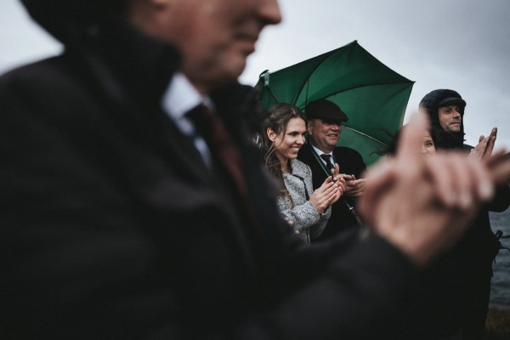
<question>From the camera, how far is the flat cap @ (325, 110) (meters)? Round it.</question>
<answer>approximately 3.2 m</answer>
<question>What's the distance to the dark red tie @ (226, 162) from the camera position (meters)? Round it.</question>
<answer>approximately 1.3 m</answer>
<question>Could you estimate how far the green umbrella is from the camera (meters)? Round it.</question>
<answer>approximately 3.4 m</answer>
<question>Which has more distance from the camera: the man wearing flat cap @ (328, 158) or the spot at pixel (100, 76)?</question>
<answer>the man wearing flat cap @ (328, 158)</answer>
